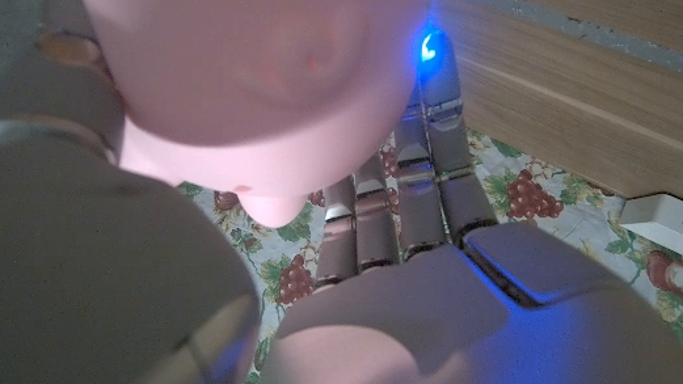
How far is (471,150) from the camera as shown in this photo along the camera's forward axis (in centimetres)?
51.5

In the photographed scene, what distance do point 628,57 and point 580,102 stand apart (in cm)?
8.3

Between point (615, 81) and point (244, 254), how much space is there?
58.0cm

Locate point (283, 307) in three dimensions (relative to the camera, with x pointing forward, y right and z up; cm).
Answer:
(52.4, -9.9, -18.6)

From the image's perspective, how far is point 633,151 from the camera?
35.0 centimetres

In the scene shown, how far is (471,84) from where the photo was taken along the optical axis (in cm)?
41.3

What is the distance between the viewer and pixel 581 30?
257 millimetres

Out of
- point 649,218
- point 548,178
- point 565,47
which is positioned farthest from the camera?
point 548,178

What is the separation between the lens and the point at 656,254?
1.430 ft

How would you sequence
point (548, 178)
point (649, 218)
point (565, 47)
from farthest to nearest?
1. point (548, 178)
2. point (649, 218)
3. point (565, 47)

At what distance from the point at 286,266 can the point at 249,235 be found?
0.305 feet

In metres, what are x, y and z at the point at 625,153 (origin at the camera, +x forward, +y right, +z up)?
(0.362, 0.378, 0.046)

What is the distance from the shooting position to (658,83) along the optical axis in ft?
0.846

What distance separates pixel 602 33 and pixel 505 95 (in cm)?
14.3

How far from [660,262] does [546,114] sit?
312 mm

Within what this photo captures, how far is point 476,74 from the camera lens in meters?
0.387

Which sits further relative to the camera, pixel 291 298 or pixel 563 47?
pixel 291 298

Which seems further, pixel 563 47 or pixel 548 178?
pixel 548 178

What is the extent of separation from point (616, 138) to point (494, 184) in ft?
0.577

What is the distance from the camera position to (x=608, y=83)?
0.287 meters

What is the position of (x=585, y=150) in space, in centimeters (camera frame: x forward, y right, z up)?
(40.1, 35.5, 5.6)

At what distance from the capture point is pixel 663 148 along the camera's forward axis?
0.320 meters
